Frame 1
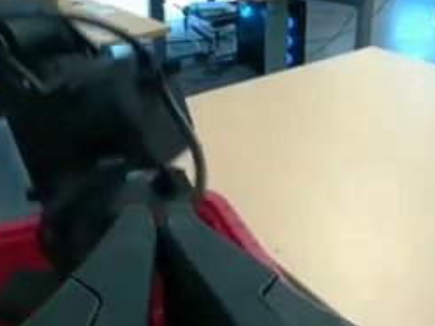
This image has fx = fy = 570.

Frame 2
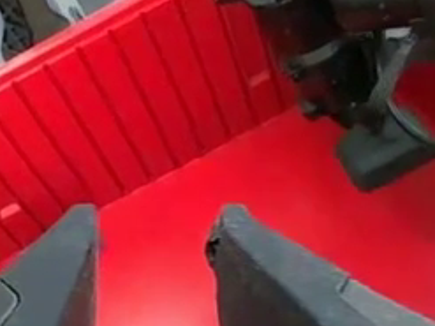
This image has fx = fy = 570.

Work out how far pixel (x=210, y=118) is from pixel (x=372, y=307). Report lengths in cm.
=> 49.8 centimeters
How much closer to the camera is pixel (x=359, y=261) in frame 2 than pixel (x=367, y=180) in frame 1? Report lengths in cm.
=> 45.1 centimeters
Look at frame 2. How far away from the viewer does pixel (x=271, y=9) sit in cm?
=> 39.4 centimeters
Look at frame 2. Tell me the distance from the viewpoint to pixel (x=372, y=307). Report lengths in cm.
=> 7.3 centimeters
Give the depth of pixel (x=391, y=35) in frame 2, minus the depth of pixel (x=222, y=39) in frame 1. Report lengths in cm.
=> -345.7 centimeters
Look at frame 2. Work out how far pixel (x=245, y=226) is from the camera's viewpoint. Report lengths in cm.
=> 9.6 centimeters
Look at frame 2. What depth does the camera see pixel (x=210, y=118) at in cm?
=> 56.7 centimeters
